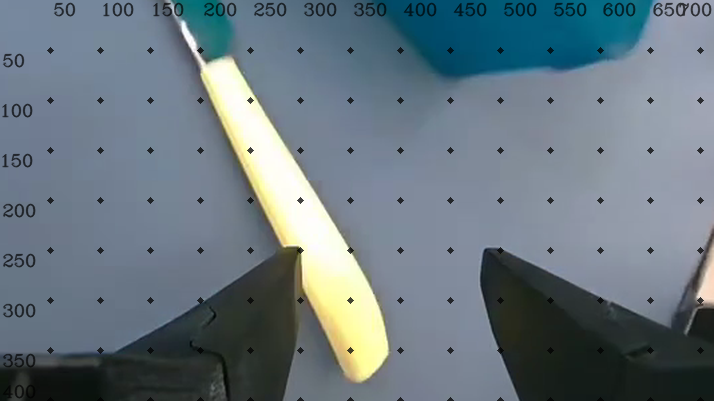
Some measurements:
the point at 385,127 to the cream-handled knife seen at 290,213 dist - 0.057 m
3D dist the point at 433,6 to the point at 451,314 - 0.119 m
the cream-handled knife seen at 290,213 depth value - 0.124 m
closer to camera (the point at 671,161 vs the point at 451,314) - the point at 451,314
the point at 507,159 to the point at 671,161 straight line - 0.169 m
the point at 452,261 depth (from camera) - 0.180 m
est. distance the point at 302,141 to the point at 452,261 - 0.082 m
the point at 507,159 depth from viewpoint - 0.198 m
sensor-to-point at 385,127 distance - 0.161 m
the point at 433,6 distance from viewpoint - 0.144 m
